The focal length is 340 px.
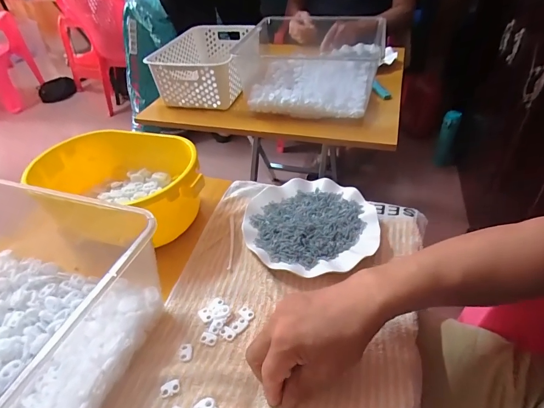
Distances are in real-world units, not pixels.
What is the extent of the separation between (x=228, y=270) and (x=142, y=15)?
3.945ft

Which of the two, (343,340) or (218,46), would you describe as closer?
(343,340)

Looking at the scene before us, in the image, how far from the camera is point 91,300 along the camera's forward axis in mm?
258

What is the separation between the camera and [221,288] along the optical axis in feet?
1.392

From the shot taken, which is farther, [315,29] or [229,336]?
[315,29]

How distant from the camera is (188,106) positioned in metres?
0.817

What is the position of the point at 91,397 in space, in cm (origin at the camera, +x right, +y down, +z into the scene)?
(-15.8, 16.9, 29.9)

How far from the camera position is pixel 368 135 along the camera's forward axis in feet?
2.261

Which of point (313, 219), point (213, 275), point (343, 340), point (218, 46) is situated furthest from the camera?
point (218, 46)

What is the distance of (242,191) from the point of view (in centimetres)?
56.7

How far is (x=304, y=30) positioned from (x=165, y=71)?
0.505m

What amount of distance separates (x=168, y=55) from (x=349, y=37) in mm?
543

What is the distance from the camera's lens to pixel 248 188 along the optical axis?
1.859 ft

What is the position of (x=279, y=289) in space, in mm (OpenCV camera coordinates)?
(9, 104, 415)

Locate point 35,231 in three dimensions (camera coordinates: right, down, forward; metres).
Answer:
(-0.331, 0.039, 0.479)

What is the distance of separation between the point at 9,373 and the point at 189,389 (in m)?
0.184

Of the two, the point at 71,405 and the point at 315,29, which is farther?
the point at 315,29

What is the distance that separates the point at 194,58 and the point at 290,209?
2.230 ft

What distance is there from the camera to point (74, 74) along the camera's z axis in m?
2.270

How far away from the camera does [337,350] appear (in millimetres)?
288

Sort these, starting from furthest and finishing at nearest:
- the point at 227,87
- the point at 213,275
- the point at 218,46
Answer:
the point at 218,46
the point at 227,87
the point at 213,275

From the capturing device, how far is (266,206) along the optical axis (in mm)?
507

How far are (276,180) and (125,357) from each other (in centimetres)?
105.2
